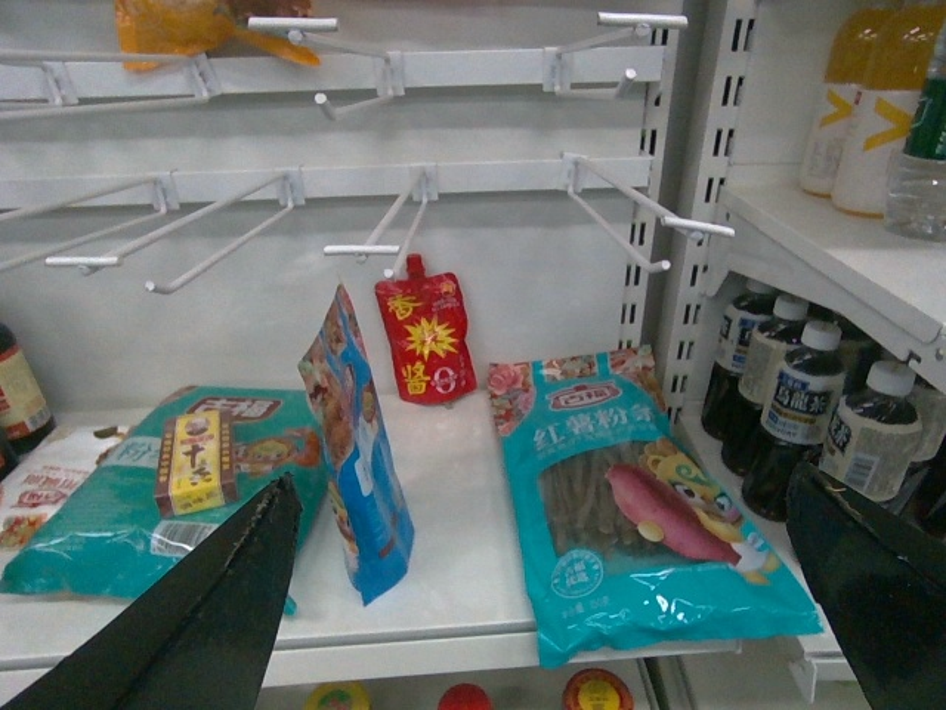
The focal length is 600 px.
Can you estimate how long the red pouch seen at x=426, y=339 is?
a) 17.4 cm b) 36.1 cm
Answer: a
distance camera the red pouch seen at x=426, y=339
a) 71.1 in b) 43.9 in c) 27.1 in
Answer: c
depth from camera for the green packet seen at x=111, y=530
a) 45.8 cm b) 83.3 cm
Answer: a
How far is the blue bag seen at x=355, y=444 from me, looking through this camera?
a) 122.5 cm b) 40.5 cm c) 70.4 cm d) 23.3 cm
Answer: b
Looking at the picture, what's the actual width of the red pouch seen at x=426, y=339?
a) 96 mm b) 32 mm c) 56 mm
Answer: a
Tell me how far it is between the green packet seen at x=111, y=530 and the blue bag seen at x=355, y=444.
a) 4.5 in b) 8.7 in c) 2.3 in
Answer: b
